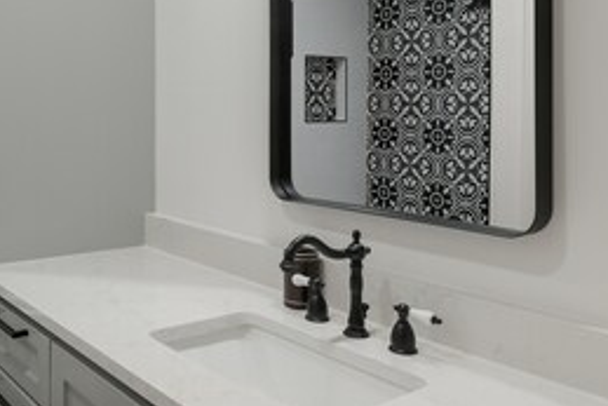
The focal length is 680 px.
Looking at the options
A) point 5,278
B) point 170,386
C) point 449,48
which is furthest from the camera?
point 5,278

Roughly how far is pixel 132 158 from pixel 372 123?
32.8 inches

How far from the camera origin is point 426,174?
4.72 ft

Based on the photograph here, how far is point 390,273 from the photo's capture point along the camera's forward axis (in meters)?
1.52

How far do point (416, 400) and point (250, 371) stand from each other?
1.53ft

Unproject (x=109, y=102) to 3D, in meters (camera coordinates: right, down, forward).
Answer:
(-0.58, -0.30, 1.96)

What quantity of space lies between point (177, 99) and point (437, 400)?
1162 millimetres

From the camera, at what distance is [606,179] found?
1.22m

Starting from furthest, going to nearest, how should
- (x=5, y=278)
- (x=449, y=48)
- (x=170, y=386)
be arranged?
(x=5, y=278)
(x=449, y=48)
(x=170, y=386)

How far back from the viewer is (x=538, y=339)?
130 cm

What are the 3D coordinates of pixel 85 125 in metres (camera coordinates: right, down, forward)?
(-0.64, -0.22, 1.92)

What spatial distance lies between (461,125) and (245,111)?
61cm

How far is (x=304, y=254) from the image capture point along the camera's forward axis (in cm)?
158

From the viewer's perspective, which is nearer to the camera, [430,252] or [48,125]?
[430,252]

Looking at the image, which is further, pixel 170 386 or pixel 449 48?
pixel 449 48

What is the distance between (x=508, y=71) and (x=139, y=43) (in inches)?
44.9

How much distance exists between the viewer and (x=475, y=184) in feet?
4.46

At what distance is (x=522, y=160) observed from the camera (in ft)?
4.25

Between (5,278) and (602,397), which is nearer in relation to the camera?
(602,397)

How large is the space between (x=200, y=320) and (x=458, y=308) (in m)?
0.51

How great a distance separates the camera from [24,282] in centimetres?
165

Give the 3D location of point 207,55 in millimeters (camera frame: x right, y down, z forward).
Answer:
(-272, -418, 1881)

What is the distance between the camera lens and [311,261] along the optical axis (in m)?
1.58
